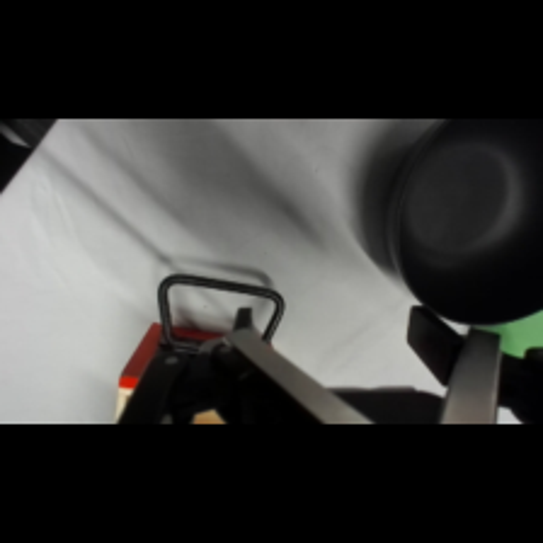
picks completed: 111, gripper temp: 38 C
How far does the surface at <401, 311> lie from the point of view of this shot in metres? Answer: 0.298 m.
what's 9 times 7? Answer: 63
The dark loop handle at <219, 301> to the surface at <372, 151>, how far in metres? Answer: 0.186 m.
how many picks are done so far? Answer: 111 picks
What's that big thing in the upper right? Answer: A round black bowl or pan.
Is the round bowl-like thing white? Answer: No, it's black.
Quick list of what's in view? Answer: A dark round bowl or pan, a black wire loop, a red and tan object, something green, and gripper fingers over a pale surface.
